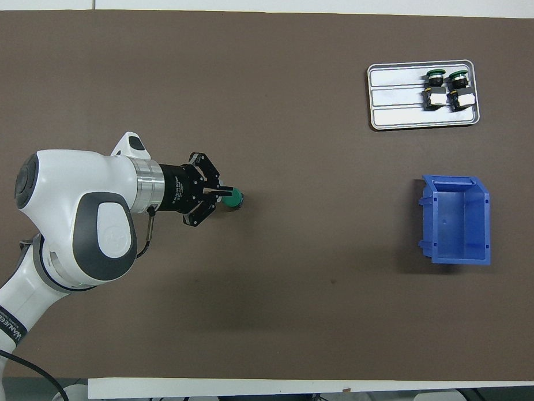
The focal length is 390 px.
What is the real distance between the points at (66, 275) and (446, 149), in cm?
76.7
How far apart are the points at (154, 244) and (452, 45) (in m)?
0.788
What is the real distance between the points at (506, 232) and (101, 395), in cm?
91.8
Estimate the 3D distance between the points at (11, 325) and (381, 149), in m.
0.726
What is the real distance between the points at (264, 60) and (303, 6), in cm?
15.1
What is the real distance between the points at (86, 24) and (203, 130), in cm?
35.5
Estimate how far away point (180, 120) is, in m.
0.871
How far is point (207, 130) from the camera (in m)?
0.866
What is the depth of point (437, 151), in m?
0.854
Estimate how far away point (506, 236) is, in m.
0.845
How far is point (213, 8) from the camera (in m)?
0.885
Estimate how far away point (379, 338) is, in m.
0.824
